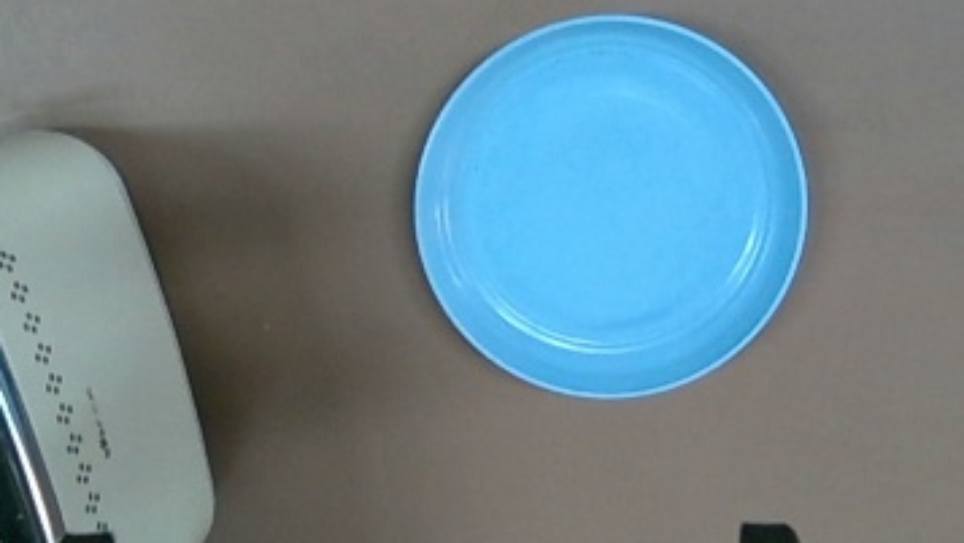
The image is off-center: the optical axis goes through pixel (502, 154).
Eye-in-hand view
[request] Measured from the camera, what are the coordinates of the toaster along x right, y down, z forward? Please use centimetres.
[reply] -18.3, 6.8, 46.7
